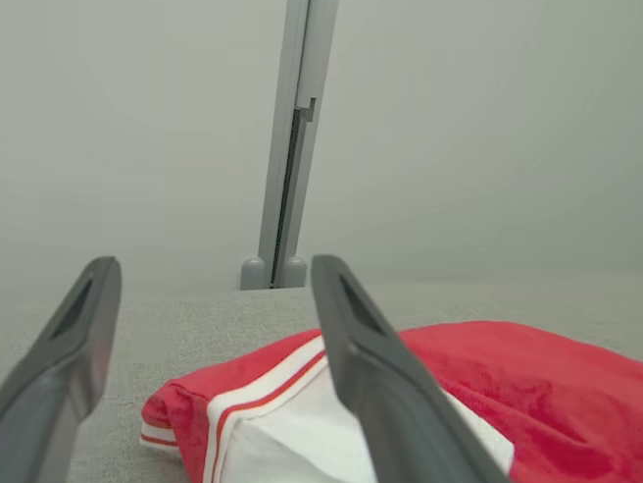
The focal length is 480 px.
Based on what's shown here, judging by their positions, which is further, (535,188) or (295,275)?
(535,188)

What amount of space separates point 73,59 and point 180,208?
0.251 metres

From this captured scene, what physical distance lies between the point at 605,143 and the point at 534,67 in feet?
0.712

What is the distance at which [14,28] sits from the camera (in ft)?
1.694

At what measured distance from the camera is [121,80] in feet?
1.939

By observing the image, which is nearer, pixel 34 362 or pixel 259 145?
pixel 34 362

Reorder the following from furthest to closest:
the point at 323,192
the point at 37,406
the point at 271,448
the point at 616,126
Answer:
the point at 616,126
the point at 323,192
the point at 271,448
the point at 37,406

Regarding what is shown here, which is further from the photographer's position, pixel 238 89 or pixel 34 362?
pixel 238 89

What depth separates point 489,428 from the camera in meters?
0.236

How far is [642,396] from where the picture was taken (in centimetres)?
33.9

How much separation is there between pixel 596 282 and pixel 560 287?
0.065m

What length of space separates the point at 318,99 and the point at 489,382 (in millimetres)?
513

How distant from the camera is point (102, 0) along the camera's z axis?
0.545m

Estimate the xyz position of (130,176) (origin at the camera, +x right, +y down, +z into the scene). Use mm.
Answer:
(-269, -93, 649)

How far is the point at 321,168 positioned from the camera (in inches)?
29.96

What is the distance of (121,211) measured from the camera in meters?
0.665

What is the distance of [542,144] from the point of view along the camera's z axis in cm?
87.8

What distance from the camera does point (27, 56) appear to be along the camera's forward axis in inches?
21.05

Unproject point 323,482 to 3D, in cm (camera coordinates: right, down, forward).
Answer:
(0.0, 10.2, 20.9)

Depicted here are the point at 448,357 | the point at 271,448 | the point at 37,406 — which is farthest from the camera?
the point at 448,357

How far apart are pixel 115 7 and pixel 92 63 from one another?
7.4cm

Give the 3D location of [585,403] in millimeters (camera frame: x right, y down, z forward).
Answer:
(141, 88, 291)

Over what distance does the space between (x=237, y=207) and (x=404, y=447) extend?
0.687m
